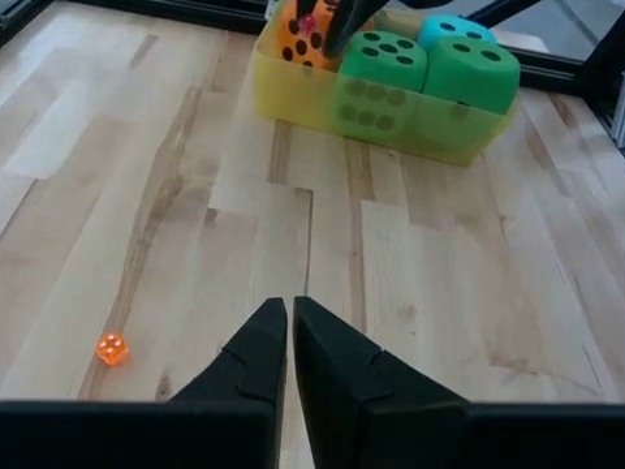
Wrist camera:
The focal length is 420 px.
The real-world width of the green die @ (386, 59) is close to 74mm.
Relative to the camera, the yellow tray sits at a depth of 406mm.
Looking through the camera, the teal die @ (440, 26) is about 452mm away.
